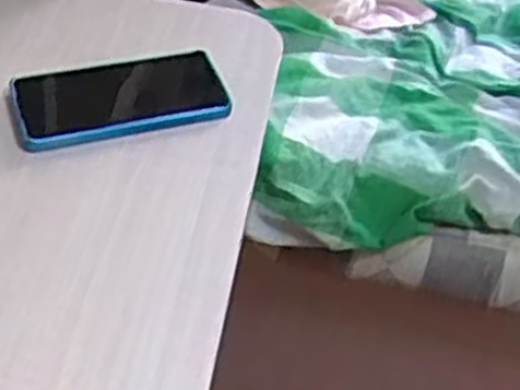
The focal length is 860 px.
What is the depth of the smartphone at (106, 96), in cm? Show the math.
Edge pixels: (11, 119), (224, 84)
True span across the line of sight ≈ 17.1 cm
Apparent span = √((224 − 11)² + (119 − 84)²) = 216 px
Distance = focal length × true span / apparent span = 860 × 17.1 / 216 = 68.1 cm
